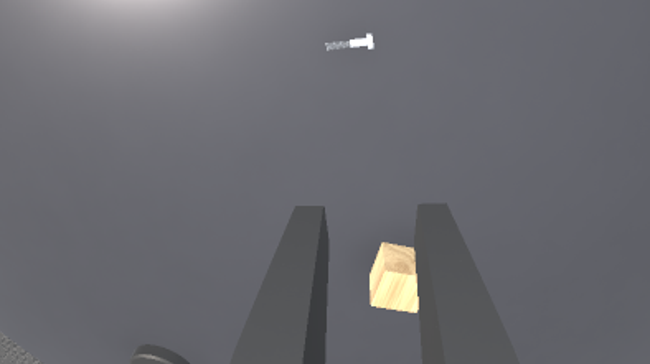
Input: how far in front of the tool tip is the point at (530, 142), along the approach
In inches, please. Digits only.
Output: 7.6
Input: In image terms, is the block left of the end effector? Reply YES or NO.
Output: NO.
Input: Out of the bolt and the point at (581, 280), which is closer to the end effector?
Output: bolt
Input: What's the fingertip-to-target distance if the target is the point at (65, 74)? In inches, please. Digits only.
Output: 13.5
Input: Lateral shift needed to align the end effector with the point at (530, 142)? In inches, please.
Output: right by 5.4
